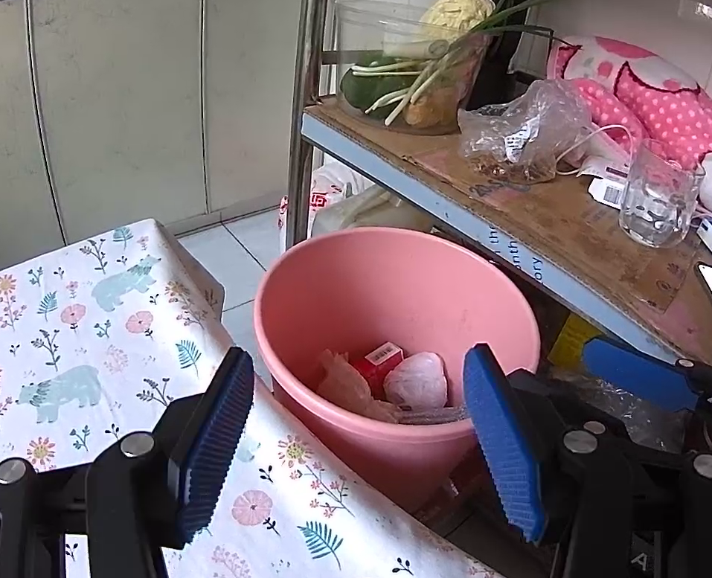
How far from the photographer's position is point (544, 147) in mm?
443

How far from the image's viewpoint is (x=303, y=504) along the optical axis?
0.23m

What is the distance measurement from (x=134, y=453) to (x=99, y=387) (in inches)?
9.40

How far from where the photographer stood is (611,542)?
0.05 metres

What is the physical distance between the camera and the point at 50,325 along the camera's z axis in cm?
30.2

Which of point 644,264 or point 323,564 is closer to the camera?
point 323,564

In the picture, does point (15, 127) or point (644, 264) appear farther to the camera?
point (15, 127)

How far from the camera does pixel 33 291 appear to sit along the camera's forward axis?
318 millimetres

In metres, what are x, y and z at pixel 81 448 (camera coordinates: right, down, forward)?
(-0.169, 0.103, 0.237)

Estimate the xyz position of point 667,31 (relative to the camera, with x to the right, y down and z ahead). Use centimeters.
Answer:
(47.9, -37.7, 49.6)

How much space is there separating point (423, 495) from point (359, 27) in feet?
1.75

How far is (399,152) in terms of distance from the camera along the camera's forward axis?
0.52 metres

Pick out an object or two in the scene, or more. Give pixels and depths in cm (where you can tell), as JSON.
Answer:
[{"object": "plastic bag", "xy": [522, 129], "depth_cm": 42.9}, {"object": "glass mug", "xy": [656, 204]}, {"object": "red packet", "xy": [382, 358], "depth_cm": 49.1}, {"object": "pink dotted cloth", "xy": [686, 114], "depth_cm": 45.3}, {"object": "pale pink wad", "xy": [419, 379], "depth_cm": 46.9}, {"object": "metal shelf rack", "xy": [515, 248], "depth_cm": 44.0}]

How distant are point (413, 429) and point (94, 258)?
0.977 feet

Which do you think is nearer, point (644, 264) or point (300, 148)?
point (644, 264)

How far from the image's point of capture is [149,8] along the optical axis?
76.1 cm

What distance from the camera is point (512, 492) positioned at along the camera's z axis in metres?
0.08

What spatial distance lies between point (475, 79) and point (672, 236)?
359 mm
